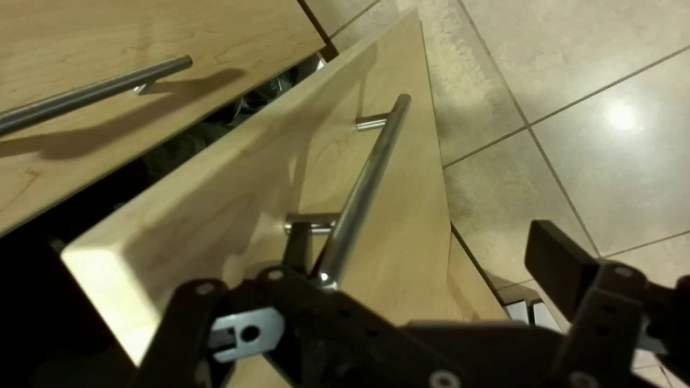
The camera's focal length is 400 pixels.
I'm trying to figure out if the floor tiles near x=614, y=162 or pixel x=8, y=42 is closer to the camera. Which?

pixel x=8, y=42

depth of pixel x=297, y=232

~0.142 m

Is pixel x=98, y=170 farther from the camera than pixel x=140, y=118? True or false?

false

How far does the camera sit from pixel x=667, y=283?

~0.842 m

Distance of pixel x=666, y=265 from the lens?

~0.824 m

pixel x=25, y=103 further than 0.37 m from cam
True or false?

false

